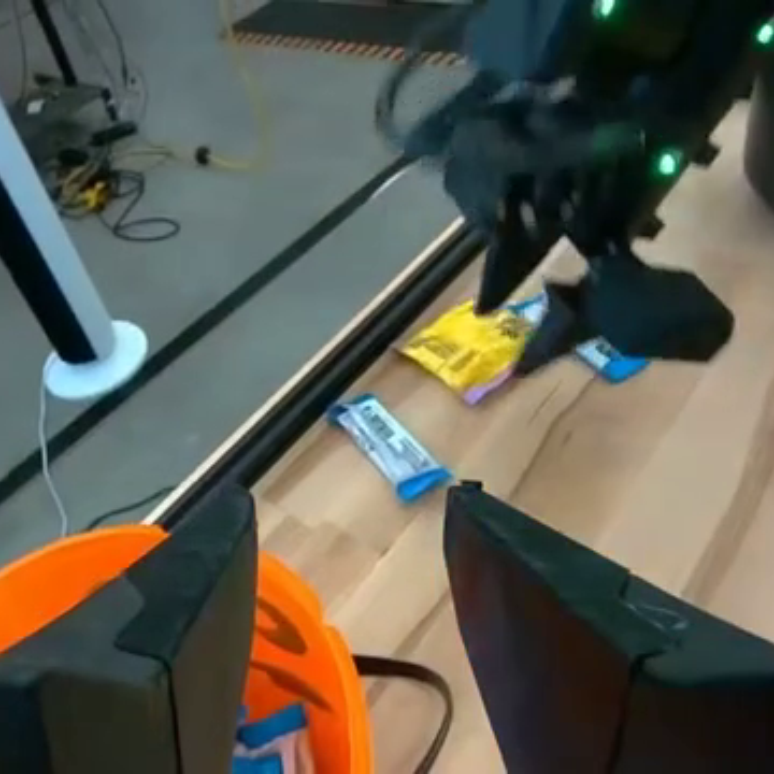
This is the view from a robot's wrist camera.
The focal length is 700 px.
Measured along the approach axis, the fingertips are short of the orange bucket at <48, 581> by 13 centimetres.
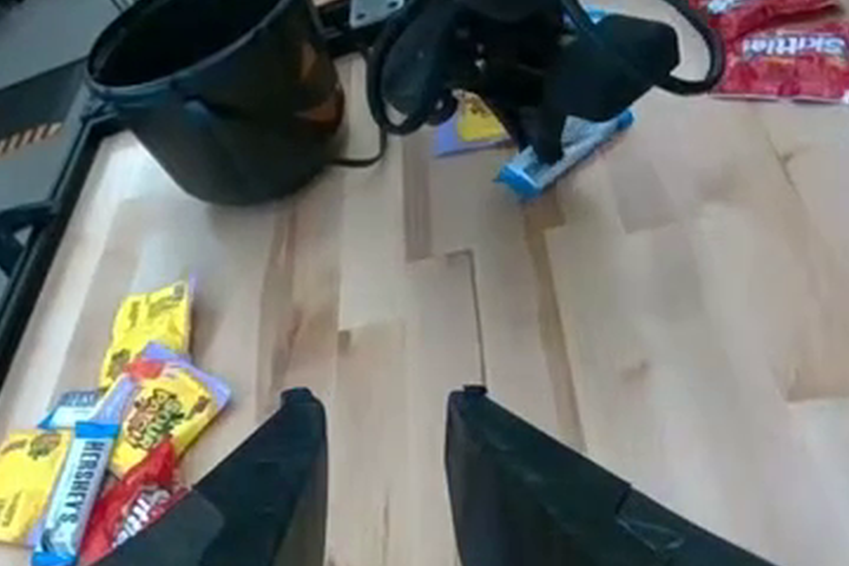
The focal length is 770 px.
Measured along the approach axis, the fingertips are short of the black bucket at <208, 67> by 40 centimetres.
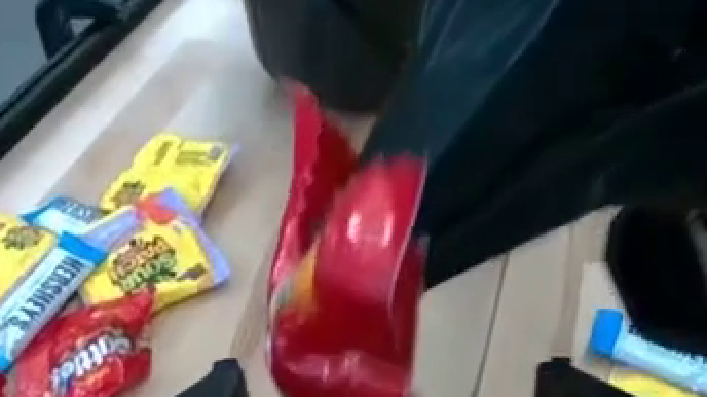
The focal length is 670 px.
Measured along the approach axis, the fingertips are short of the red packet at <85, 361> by 21 centimetres.
